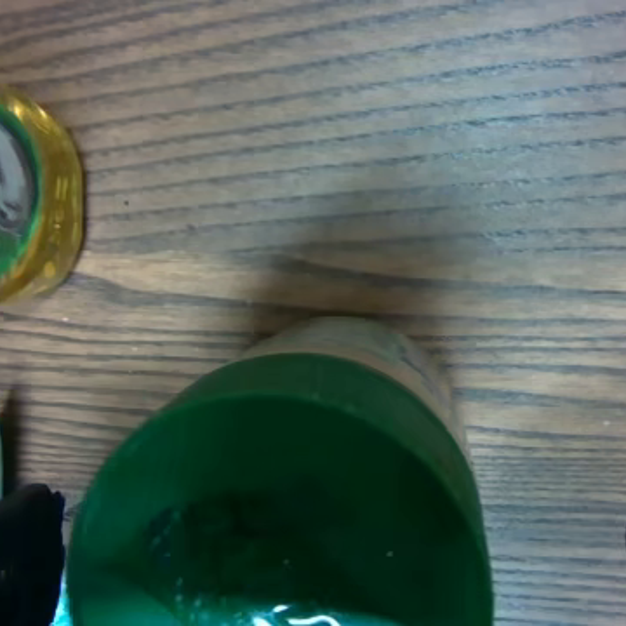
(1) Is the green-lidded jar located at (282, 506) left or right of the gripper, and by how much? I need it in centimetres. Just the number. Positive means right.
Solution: -1
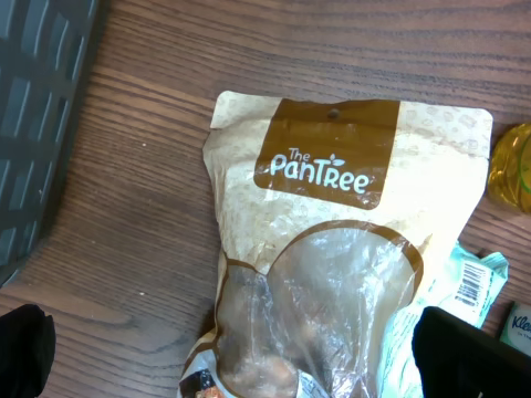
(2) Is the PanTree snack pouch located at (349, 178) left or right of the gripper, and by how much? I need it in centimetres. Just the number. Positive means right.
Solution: 7
